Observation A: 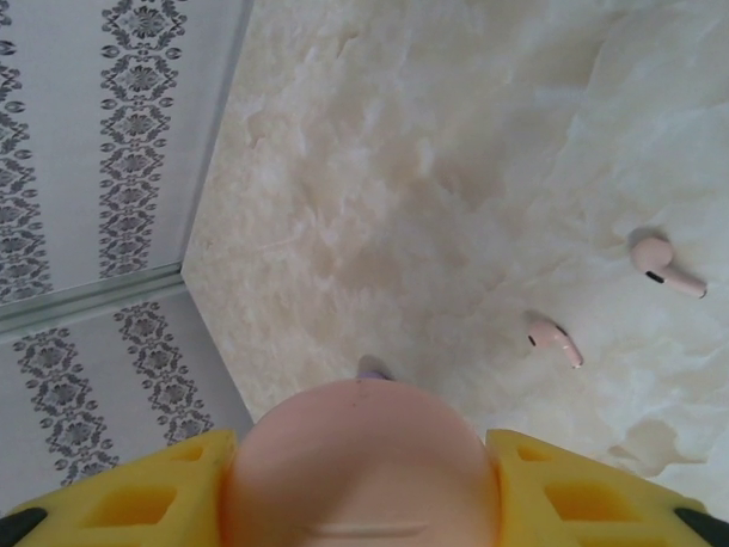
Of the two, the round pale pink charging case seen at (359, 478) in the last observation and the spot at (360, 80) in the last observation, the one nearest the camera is the round pale pink charging case seen at (359, 478) in the last observation.
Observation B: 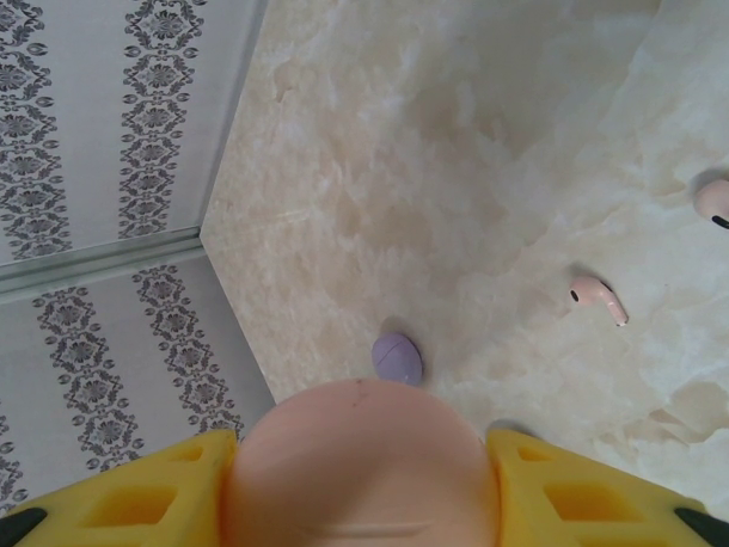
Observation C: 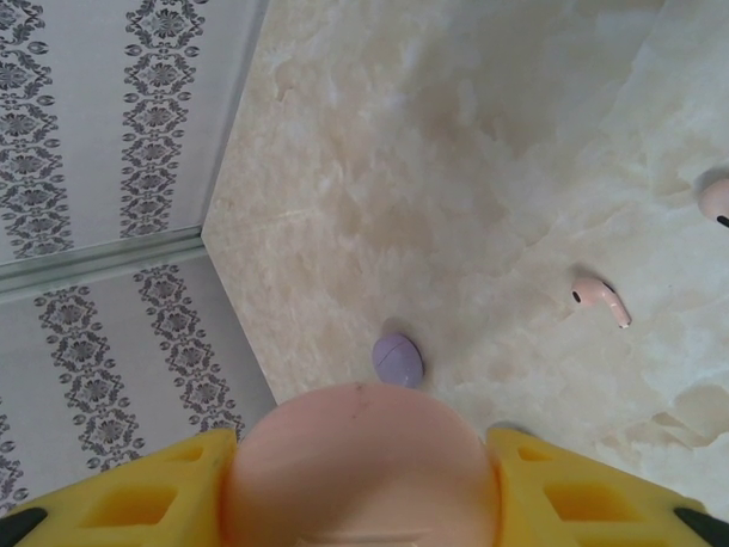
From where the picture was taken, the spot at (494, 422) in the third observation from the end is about 31.5cm away.
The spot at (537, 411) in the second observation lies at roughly 30.1cm from the camera.
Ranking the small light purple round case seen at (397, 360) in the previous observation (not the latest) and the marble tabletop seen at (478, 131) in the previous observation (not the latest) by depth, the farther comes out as the small light purple round case.
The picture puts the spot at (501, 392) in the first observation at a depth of 30.4cm.
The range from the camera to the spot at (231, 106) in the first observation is 47.2cm.
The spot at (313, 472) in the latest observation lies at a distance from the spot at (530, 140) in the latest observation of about 23.0cm.
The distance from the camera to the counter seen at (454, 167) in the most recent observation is 30.0cm.
